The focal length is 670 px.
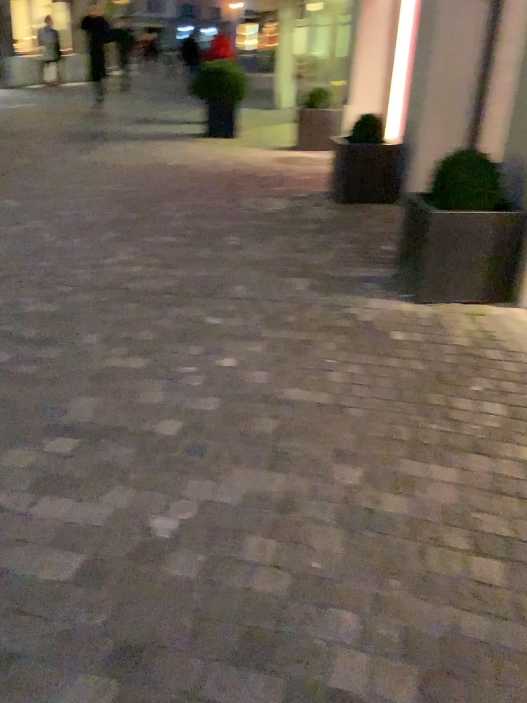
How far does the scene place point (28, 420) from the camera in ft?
7.66

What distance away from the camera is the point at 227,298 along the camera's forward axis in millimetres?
3591

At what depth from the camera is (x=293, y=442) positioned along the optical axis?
90.5 inches

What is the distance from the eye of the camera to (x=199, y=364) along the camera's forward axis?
2.82 meters

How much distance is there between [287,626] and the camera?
1.58 meters

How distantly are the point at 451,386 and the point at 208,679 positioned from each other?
66.9 inches

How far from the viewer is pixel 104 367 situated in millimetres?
2751

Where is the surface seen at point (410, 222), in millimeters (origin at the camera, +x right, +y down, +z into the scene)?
(807, -712, 3672)

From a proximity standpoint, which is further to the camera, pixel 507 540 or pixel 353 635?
pixel 507 540

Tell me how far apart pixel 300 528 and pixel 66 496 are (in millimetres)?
685

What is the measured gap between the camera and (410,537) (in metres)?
1.90

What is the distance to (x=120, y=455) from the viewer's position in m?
2.17

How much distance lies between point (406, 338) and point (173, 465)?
4.90 feet

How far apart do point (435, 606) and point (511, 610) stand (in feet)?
0.63

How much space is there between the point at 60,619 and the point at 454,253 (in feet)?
9.20

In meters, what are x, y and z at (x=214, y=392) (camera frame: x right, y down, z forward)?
(-0.19, 0.16, 2.59)

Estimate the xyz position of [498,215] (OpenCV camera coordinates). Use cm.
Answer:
(124, -72, 353)

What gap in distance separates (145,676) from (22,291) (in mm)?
2552

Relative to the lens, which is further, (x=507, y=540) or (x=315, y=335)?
(x=315, y=335)

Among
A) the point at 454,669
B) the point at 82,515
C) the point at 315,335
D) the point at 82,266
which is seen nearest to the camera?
the point at 454,669

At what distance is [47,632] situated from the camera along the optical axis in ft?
4.96

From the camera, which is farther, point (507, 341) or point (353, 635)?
point (507, 341)

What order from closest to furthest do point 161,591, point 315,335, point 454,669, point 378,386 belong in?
point 454,669 → point 161,591 → point 378,386 → point 315,335
